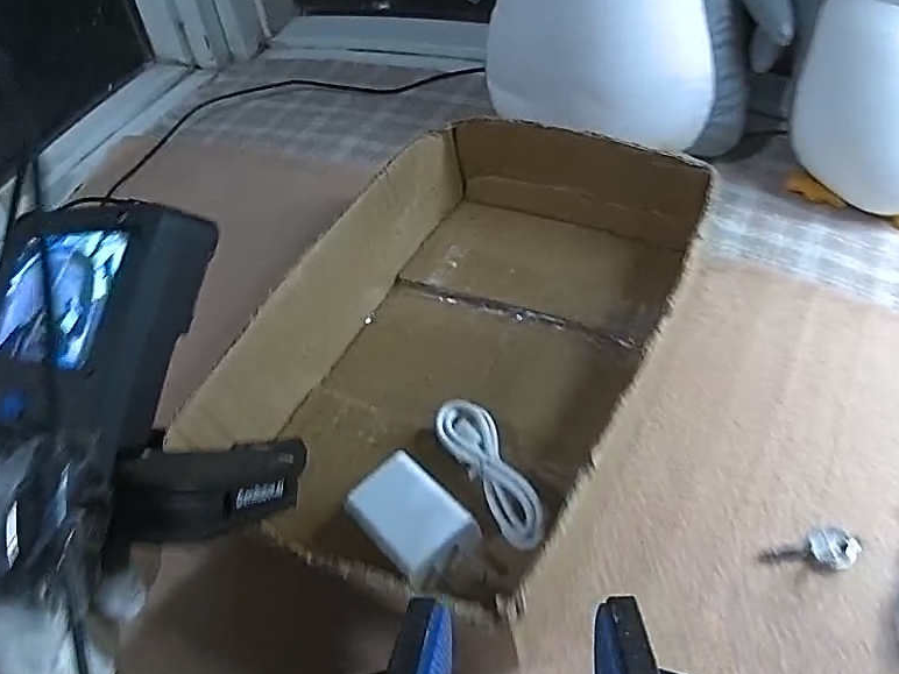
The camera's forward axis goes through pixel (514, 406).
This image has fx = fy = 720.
Write the position of the charger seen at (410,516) relative to the camera as x, y, z, in mm, using the axes x right, y down, z forward.
[-45, 33, 286]
